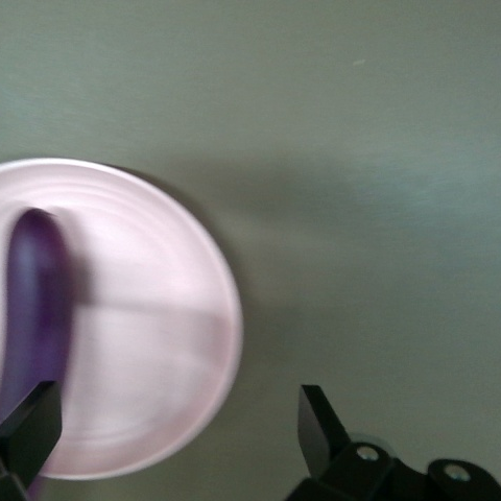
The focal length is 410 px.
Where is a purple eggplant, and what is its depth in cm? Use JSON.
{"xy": [33, 307], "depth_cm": 20.4}
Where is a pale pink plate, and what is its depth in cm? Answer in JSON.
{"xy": [151, 346], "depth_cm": 25.0}
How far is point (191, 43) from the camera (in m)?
0.218
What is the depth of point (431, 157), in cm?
23.8
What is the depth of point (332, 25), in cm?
21.9
